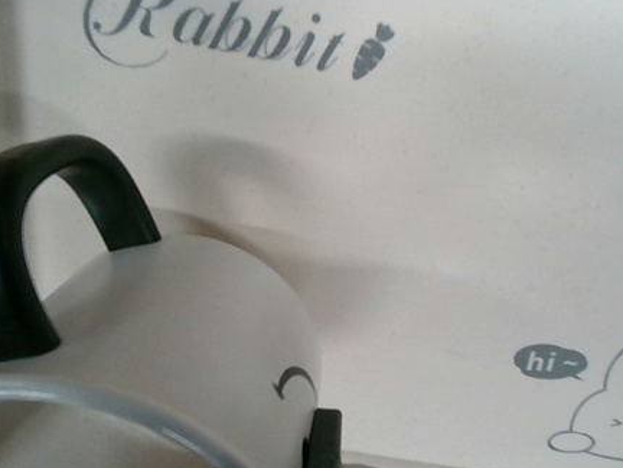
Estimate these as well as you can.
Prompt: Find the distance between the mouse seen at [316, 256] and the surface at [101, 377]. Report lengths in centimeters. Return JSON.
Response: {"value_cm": null}

Prompt: Could you work out the distance between the surface at [558, 399] and the cup seen at [163, 330], in centimeters? Return JSON.
Response: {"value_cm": 16.7}

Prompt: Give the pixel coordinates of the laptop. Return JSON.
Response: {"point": null}

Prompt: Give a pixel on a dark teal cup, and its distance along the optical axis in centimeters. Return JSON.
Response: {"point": null, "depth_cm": null}

